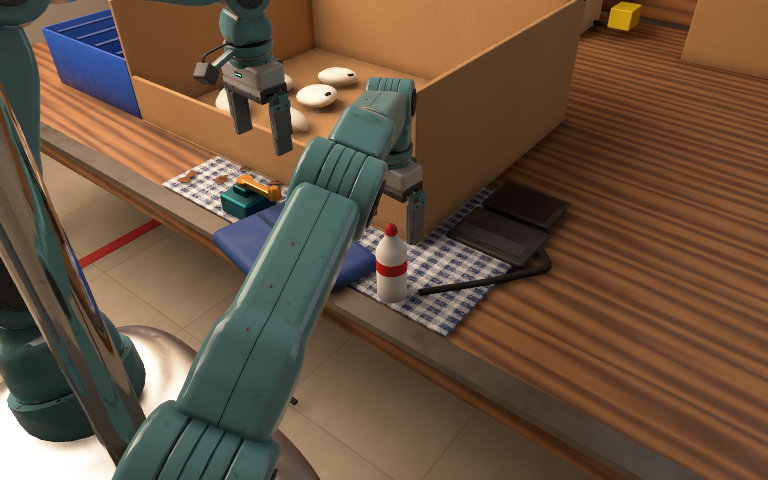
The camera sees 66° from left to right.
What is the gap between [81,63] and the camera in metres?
1.789

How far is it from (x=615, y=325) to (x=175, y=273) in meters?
1.778

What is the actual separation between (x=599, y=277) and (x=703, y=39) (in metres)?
1.229

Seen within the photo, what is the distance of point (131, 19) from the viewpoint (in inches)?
61.24

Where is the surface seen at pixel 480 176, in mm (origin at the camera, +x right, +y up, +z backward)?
(221, 145, -1360)

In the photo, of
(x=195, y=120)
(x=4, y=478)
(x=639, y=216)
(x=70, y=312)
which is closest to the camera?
(x=70, y=312)

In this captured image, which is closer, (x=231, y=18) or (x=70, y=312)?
(x=70, y=312)

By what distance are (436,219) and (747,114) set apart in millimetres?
1062

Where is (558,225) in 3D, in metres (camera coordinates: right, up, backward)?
(0.378, 0.031, -1.289)

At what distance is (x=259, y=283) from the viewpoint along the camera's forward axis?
1.743 feet

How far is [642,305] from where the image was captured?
1.091 metres

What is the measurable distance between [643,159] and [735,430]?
0.801 metres

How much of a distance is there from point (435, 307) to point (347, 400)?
0.872 m

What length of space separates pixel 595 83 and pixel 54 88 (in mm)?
1732

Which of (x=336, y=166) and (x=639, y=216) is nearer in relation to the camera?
(x=336, y=166)

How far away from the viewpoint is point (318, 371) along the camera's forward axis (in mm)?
1937

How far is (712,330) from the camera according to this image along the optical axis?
1039 mm

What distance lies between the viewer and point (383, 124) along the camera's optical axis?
26.92 inches

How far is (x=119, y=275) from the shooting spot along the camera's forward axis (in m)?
2.333

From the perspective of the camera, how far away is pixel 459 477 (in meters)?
1.635

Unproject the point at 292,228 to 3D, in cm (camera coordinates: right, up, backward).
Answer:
(-8.7, 1.1, -56.8)

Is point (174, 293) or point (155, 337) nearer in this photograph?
point (155, 337)

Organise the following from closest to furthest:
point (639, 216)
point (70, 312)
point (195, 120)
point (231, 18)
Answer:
point (70, 312)
point (231, 18)
point (639, 216)
point (195, 120)
